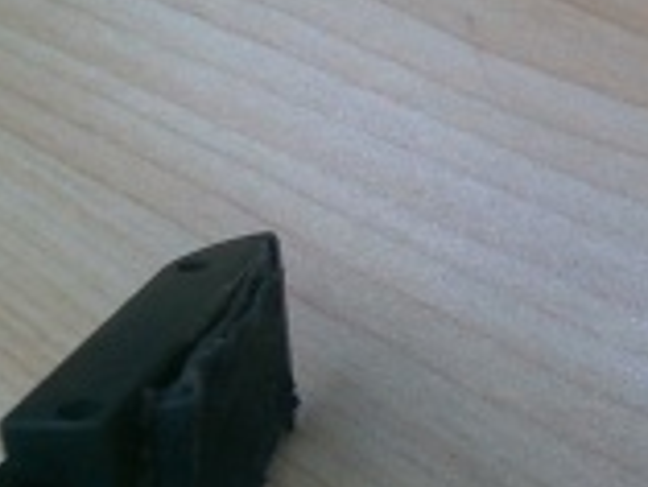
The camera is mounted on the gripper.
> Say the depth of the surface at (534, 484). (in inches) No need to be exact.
4 inches
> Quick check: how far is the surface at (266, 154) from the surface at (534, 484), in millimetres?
58 millimetres
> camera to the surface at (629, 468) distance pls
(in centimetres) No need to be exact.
10 centimetres
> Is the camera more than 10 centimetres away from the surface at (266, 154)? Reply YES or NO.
YES
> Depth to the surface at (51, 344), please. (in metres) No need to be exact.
0.12 metres
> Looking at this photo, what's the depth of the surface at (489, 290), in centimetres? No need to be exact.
11 centimetres
